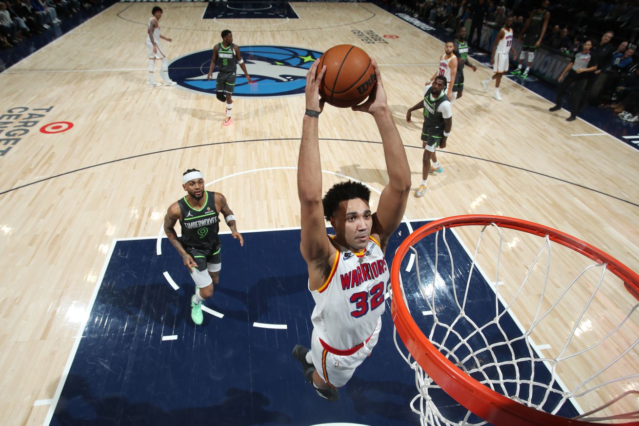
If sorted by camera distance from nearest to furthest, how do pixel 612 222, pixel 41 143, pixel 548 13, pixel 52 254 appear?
pixel 52 254
pixel 612 222
pixel 41 143
pixel 548 13

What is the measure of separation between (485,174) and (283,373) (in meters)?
5.13

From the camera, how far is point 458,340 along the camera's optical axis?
410 cm

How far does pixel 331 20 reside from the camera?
58.5ft

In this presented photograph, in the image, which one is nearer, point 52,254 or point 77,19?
point 52,254

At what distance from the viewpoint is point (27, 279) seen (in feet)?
15.2

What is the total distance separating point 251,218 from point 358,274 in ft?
11.7

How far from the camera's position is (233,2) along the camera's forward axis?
2122cm

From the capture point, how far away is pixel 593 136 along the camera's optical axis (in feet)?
28.2

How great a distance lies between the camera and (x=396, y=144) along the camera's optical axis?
2.13 m

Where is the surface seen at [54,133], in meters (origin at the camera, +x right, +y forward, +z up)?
(-5.22, 7.89, 1.57)

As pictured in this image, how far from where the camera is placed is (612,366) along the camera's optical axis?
4.00 metres

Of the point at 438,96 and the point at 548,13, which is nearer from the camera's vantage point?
the point at 438,96

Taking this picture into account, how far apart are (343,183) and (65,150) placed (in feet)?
22.7

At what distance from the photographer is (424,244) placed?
17.5 ft

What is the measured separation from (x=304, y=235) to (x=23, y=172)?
6654 mm

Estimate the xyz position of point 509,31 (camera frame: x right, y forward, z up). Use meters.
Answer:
(4.49, 9.48, 4.28)

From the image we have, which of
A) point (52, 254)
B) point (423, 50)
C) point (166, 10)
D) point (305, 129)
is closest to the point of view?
point (305, 129)

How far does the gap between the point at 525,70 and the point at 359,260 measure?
12.5m

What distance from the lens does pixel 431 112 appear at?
19.1 feet

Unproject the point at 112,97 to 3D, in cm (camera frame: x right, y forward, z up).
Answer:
(-497, 961, 277)

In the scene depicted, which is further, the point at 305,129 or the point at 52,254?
the point at 52,254

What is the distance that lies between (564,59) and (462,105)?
377 cm
